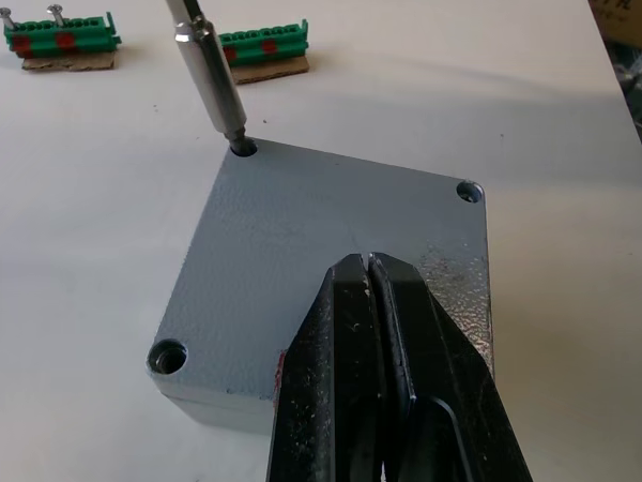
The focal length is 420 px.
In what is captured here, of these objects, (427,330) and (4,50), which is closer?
(427,330)

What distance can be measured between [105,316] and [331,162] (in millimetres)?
96

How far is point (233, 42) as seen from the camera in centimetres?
20.4

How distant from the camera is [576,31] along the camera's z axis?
11.10 inches

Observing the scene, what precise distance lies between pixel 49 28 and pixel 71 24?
0.01m

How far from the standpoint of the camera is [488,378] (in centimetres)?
6.4

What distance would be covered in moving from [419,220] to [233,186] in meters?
0.05

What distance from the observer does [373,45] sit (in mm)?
245

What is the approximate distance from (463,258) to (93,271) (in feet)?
0.42

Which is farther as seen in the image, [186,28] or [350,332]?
[186,28]

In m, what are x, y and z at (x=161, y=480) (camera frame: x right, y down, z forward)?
(-0.047, 0.071, 0.124)

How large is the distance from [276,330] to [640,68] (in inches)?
55.53

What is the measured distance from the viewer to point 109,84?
0.678 feet

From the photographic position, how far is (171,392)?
9.2 cm

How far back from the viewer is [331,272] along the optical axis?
89 millimetres

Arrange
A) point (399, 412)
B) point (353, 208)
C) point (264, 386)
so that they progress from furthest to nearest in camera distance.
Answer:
point (353, 208) > point (264, 386) > point (399, 412)

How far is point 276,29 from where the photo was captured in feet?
0.70

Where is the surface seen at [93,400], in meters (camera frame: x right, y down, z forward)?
(-0.072, 0.050, 0.134)

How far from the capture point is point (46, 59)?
8.15 inches

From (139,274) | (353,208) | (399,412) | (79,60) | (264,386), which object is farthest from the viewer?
(79,60)

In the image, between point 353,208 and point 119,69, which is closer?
point 353,208

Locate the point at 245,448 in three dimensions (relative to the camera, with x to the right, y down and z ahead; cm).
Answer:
(-2.3, 6.4, 13.1)

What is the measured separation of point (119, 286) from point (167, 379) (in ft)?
0.26
